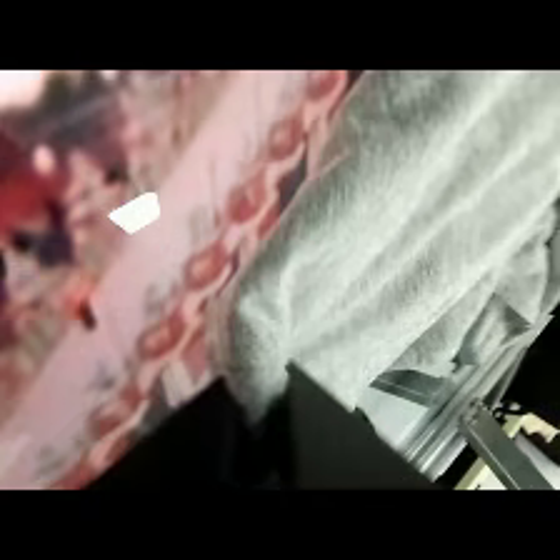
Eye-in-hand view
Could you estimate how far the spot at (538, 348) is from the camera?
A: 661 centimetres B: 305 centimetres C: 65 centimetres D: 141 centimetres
C: 65 centimetres
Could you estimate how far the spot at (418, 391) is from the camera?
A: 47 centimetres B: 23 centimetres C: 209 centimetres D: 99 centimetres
A: 47 centimetres
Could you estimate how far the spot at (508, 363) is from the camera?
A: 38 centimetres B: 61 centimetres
B: 61 centimetres
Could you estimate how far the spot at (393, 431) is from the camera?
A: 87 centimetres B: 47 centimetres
B: 47 centimetres
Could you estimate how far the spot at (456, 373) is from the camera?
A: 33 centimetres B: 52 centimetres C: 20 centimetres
B: 52 centimetres
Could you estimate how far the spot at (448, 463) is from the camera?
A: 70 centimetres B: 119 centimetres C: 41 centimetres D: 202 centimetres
A: 70 centimetres
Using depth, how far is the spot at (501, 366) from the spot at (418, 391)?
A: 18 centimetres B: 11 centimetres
A: 18 centimetres
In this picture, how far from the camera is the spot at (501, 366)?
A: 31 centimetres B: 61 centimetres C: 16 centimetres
B: 61 centimetres
